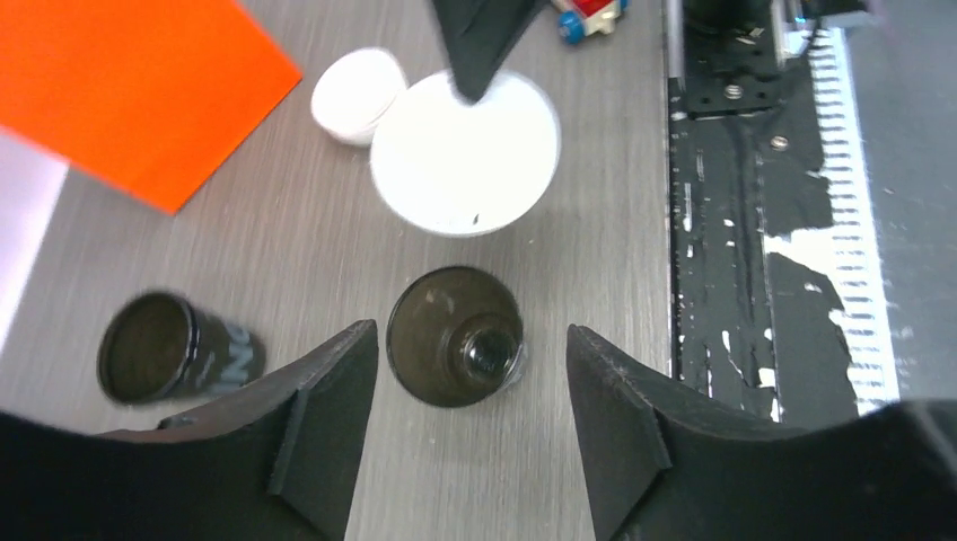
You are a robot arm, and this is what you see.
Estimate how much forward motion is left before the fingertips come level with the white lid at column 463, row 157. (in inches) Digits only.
5.2
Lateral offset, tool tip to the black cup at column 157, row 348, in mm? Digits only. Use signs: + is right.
-264
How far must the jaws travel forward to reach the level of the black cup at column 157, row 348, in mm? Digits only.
128
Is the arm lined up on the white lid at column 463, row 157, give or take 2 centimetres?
No
